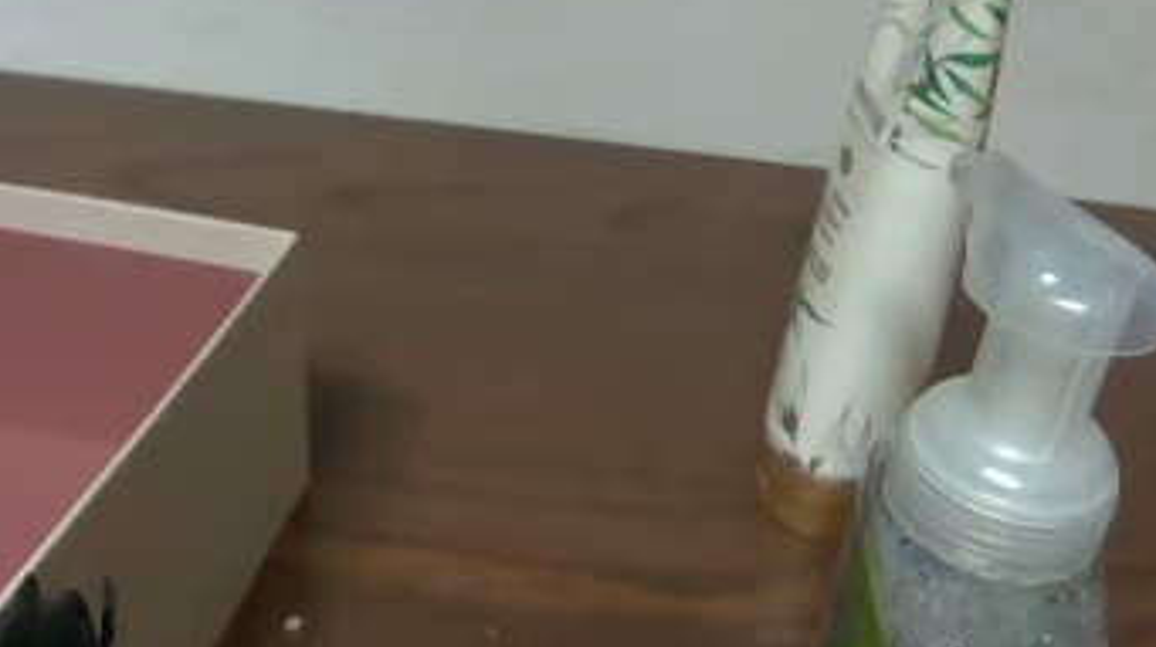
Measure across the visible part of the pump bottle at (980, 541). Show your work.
True size ≈ 4.5 cm
Edge pixels: (859, 512), (1099, 571)
Size in pixels = √((1099 − 859)² + (571 − 512)²) = 247 px
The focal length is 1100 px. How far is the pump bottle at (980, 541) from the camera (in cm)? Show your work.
Distance from the camera = focal length × true size / size in pixels = 1100 × 4.5 / 247 = 20.0 cm
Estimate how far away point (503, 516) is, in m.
0.35
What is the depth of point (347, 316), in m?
0.44
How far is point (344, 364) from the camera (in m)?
0.41
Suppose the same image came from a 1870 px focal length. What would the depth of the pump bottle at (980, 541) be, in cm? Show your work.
Distance from the camera = focal length × true size / size in pixels = 1870 × 4.5 / 247 = 34.1 cm
